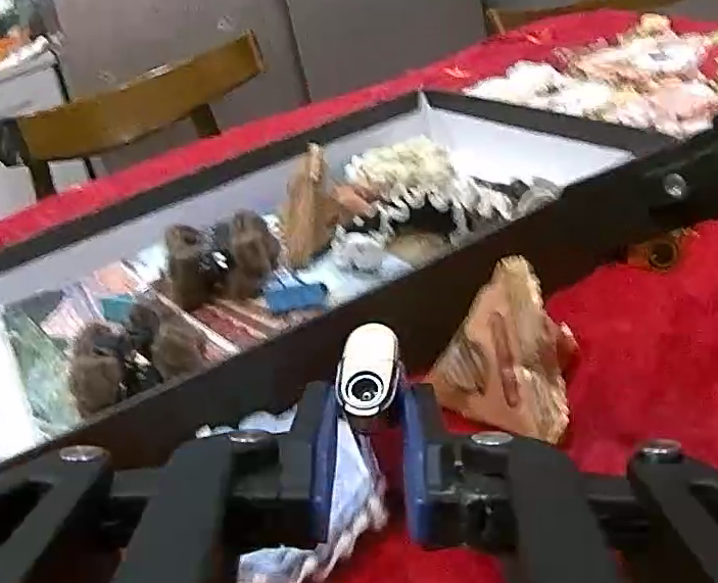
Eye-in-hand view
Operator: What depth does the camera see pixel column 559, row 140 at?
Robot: Its depth is about 0.389 metres.
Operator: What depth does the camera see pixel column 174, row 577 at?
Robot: Its depth is about 0.070 metres.
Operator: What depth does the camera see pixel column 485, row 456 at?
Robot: Its depth is about 0.107 metres.
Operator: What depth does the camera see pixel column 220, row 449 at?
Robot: Its depth is about 0.102 metres.
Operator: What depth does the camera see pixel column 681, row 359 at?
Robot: Its depth is about 0.246 metres.
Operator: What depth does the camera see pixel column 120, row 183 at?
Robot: Its depth is about 0.580 metres.
